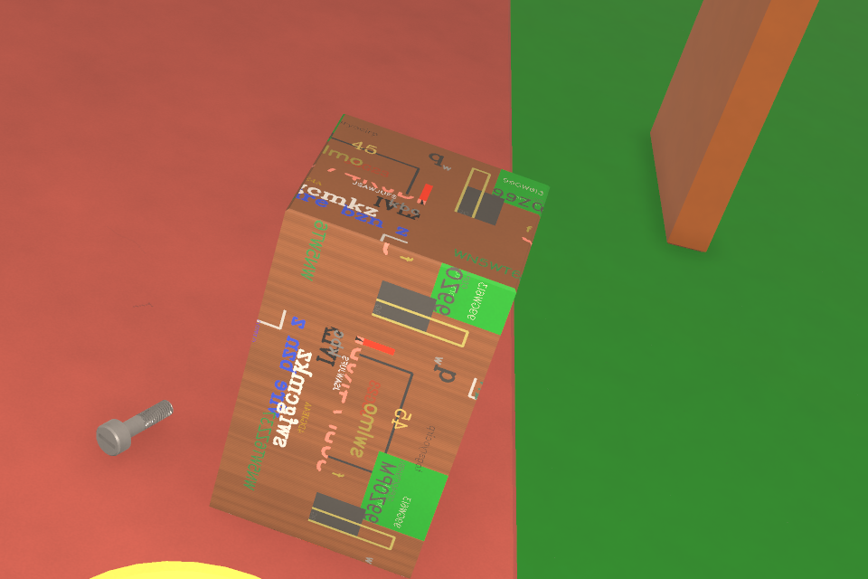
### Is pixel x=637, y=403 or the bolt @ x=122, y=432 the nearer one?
the bolt @ x=122, y=432

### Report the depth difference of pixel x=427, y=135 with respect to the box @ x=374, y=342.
11.3 in

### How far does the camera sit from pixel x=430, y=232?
18.5 in

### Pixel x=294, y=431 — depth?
19.8 in

